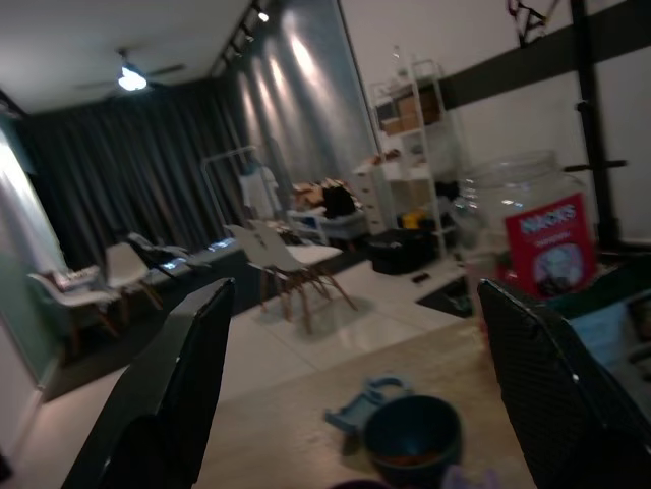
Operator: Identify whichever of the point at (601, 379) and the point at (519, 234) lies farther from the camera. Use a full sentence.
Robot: Between the point at (601, 379) and the point at (519, 234), the one lying at greater depth is the point at (519, 234).
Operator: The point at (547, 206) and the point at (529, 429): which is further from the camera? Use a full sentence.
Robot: Of the point at (547, 206) and the point at (529, 429), the one with the larger depth is the point at (547, 206).
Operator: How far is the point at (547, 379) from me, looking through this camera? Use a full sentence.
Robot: Relative to the camera, the point at (547, 379) sits at a depth of 7.6 centimetres.
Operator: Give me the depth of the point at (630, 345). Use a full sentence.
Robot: From the viewpoint of this photo, the point at (630, 345) is 32.1 centimetres away.
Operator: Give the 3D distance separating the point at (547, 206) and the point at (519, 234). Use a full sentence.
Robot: The actual distance between the point at (547, 206) and the point at (519, 234) is close to 4.8 centimetres.
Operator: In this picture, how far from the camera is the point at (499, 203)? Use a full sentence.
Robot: The point at (499, 203) lies at roughly 48.7 centimetres from the camera.
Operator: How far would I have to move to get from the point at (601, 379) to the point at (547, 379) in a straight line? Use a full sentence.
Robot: Taking depth into account, the point at (601, 379) and the point at (547, 379) are 1.0 centimetres apart.
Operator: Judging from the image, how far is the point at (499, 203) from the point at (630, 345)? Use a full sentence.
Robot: The 3D distance between the point at (499, 203) and the point at (630, 345) comes to 21.3 centimetres.
